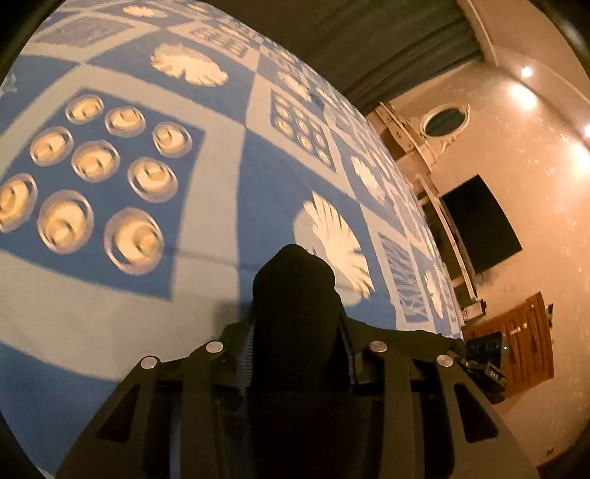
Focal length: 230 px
Q: How do the spot at (432, 209) and the spot at (396, 304) compare, which is closer to the camera?
A: The spot at (396, 304)
Q: Is a blue patterned bedspread visible?
A: Yes
Q: the depth at the spot at (166, 328)?
A: Approximately 0.095 meters
